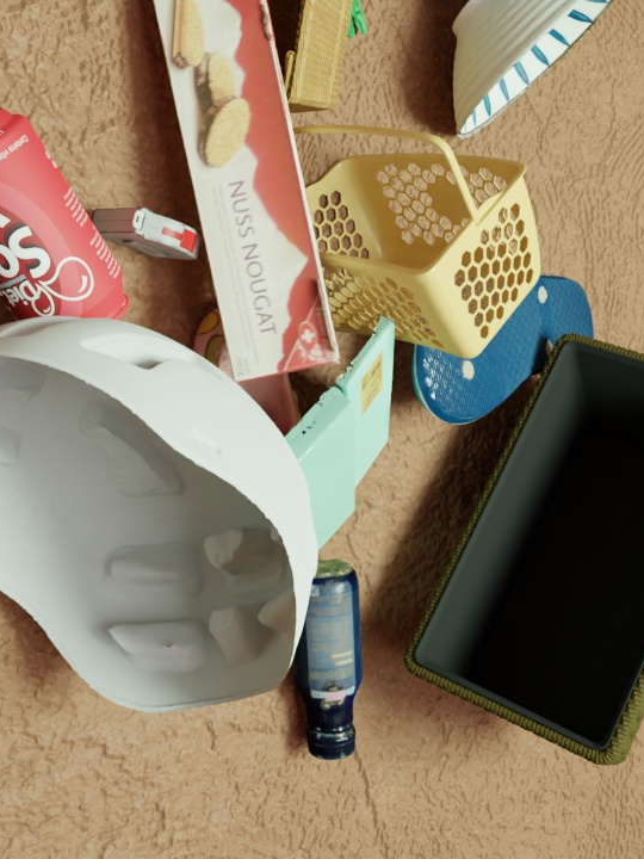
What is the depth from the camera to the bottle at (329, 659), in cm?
88.7
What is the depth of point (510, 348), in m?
0.923
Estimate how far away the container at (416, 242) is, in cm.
78.4
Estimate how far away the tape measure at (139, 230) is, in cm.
74.2
